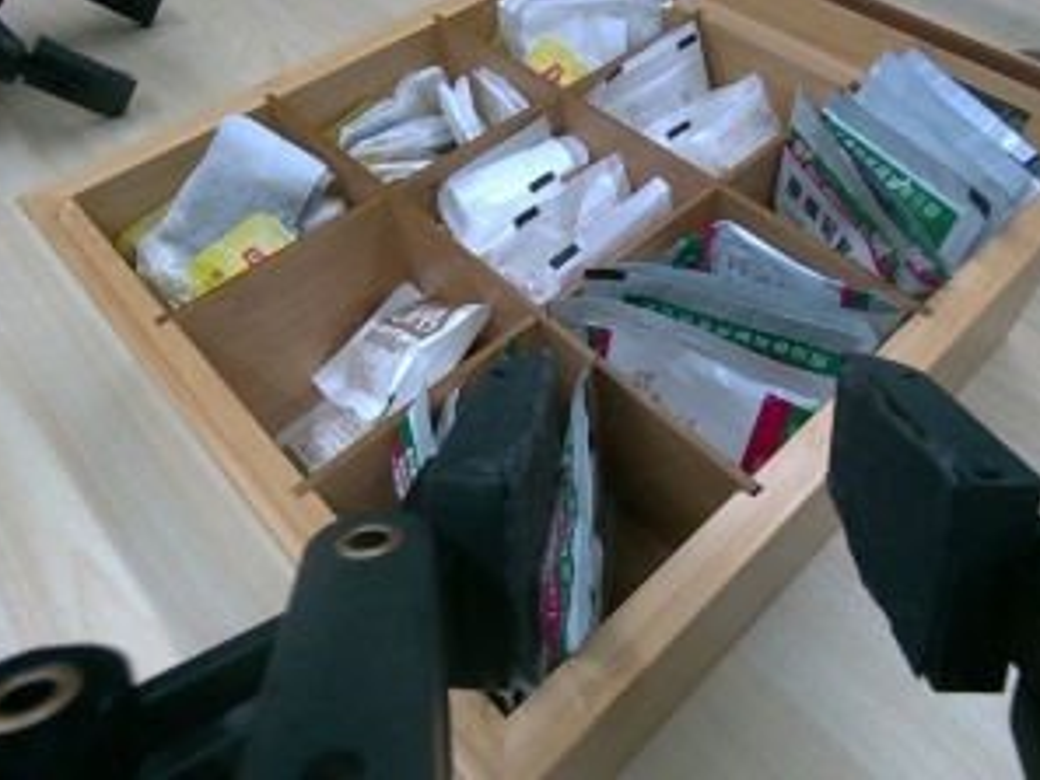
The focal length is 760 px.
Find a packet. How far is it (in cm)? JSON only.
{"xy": [404, 348], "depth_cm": 21.2}
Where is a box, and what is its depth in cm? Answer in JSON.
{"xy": [719, 533], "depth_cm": 15.9}
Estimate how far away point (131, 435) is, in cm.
26.4
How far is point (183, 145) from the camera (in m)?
0.242
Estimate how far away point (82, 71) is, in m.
0.348
